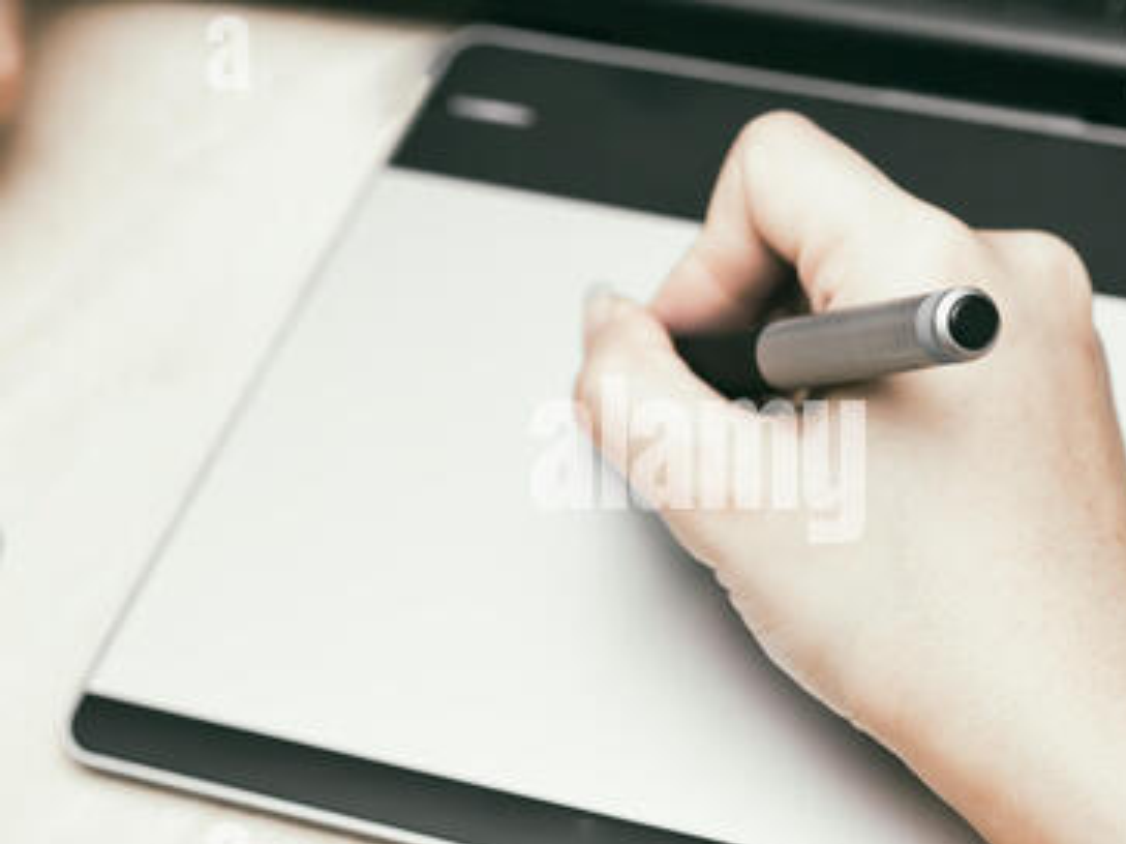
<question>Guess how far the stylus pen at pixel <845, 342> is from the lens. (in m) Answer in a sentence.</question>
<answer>Measured from the camera, the stylus pen at pixel <845, 342> is 0.34 meters away.</answer>
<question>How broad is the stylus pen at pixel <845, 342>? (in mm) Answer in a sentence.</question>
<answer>A grasp on the stylus pen at pixel <845, 342> requires a jaw opening of about 11 millimeters.</answer>
